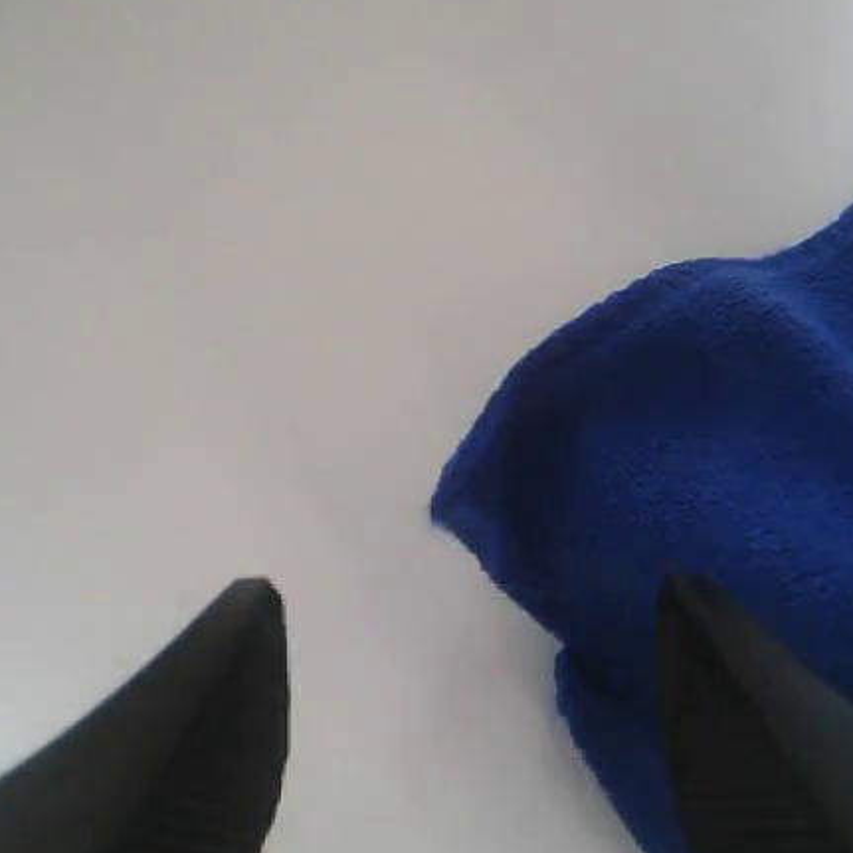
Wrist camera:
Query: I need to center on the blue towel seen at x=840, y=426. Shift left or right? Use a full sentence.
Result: Measured against the claw, the blue towel seen at x=840, y=426 lies right.
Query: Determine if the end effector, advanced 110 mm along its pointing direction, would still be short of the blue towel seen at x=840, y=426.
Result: no
